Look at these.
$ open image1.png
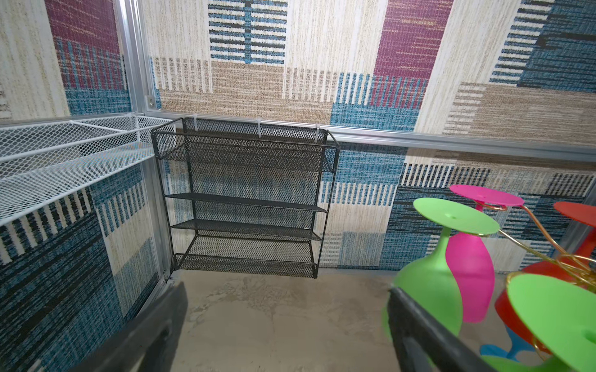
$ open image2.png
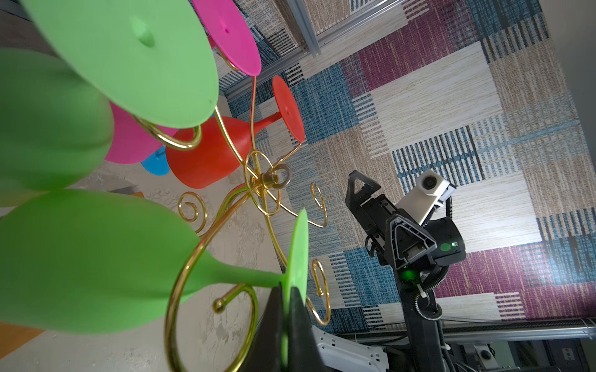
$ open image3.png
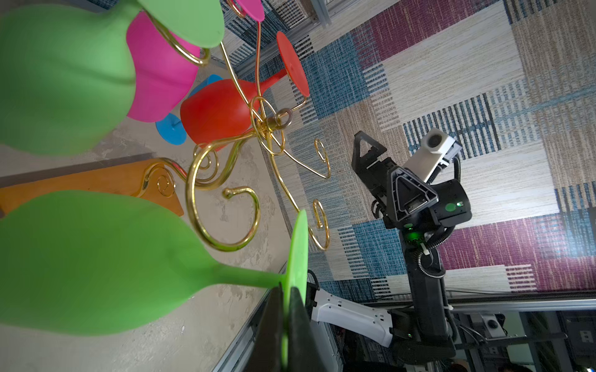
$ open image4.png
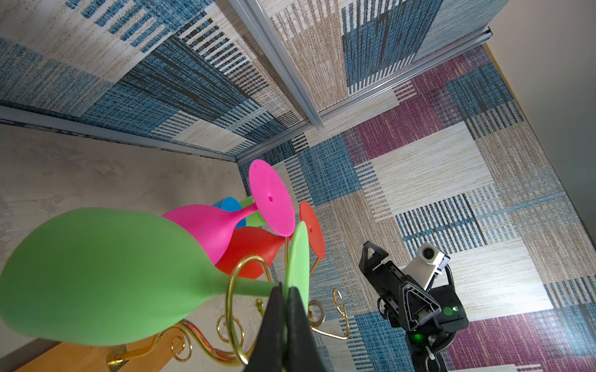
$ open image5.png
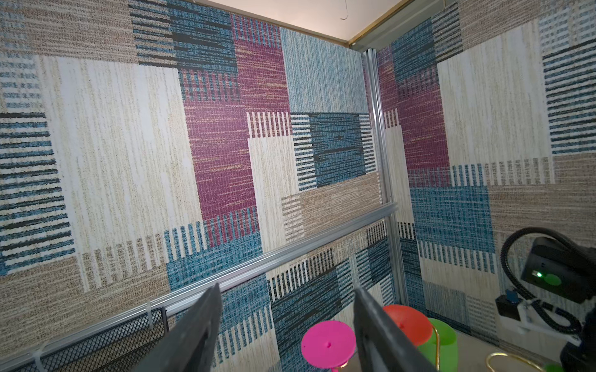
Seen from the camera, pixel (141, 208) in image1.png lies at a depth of 50.9 cm.
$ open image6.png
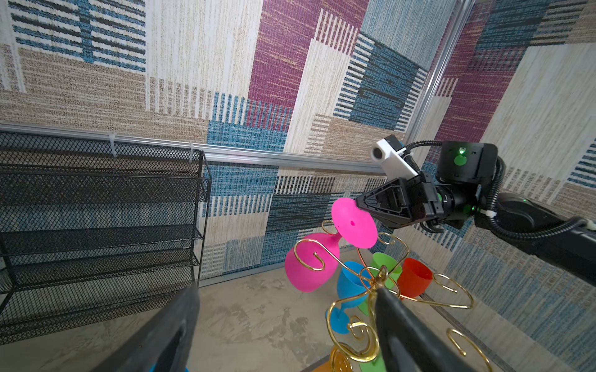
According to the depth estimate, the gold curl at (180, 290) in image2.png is 9.0 cm from the camera.
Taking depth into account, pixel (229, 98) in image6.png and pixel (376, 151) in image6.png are 33.4 cm apart.
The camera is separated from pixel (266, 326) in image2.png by 6.8 cm.
